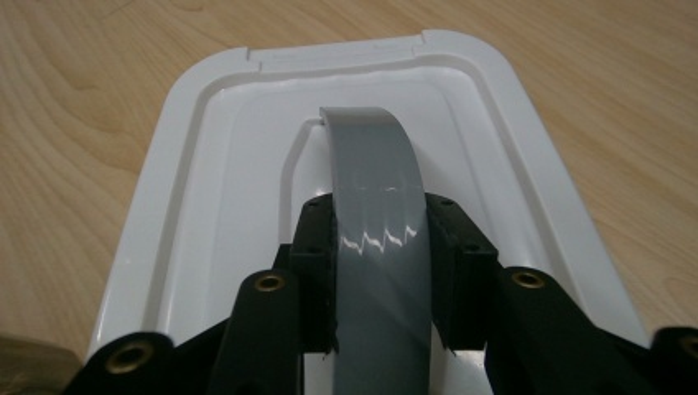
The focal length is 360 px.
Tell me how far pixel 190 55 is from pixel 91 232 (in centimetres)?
13.8

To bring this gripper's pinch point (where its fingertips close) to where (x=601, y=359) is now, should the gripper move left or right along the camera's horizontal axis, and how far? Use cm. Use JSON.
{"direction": "right", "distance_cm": 2.7}

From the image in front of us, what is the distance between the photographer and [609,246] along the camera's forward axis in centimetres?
17.0

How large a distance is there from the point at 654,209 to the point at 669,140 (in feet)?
0.148

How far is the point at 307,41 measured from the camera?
0.819 ft

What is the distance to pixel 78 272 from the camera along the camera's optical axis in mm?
190

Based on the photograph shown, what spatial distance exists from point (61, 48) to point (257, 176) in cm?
21.7

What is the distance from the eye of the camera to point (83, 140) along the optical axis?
0.231 meters

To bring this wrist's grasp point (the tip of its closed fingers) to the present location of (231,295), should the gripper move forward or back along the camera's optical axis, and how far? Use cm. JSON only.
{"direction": "forward", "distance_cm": 5.5}

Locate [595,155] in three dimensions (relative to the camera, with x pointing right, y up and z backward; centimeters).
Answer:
(13.3, 2.3, -19.2)

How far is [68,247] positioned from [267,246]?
118mm

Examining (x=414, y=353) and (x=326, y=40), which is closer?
(x=414, y=353)

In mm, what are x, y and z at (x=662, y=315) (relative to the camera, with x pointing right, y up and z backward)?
(138, -52, -156)

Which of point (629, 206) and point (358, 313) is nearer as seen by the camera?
point (358, 313)

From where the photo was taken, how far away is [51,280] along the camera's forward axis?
7.46 inches

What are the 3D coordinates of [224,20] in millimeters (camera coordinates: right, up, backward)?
(-93, 134, -269)

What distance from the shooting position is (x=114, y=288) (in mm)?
167

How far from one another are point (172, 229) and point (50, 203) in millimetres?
92

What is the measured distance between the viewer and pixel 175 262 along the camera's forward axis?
17.7 centimetres

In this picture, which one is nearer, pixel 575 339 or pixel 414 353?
pixel 575 339

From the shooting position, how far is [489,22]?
24.2 cm

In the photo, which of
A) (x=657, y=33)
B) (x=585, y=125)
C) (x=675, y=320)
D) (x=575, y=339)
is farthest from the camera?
(x=657, y=33)

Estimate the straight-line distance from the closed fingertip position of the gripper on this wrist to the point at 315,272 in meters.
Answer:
0.045

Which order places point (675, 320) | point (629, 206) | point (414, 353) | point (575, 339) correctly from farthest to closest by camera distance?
point (629, 206), point (675, 320), point (414, 353), point (575, 339)

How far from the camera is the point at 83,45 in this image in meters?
0.273

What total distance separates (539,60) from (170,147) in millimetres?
231

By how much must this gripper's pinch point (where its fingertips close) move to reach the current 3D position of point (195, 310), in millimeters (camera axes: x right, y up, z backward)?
(-80, -46, -54)
